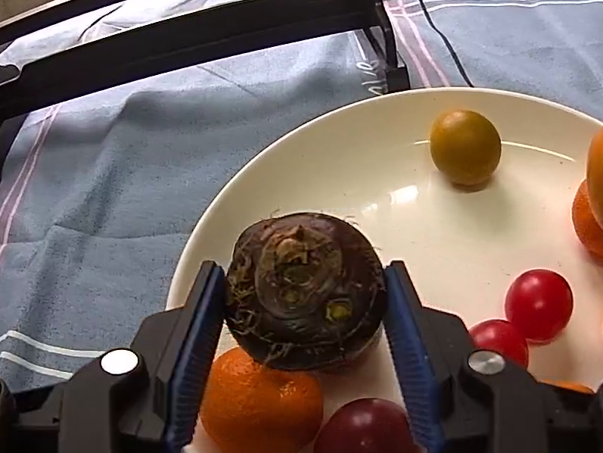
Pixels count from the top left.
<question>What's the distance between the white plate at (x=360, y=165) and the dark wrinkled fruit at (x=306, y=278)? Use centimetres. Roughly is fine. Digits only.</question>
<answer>15</answer>
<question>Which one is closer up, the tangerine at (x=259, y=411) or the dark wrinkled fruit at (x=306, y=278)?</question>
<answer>dark wrinkled fruit</answer>
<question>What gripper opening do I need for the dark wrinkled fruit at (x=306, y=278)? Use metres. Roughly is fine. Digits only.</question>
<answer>0.04</answer>
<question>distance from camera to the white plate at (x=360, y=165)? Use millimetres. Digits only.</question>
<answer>256</answer>
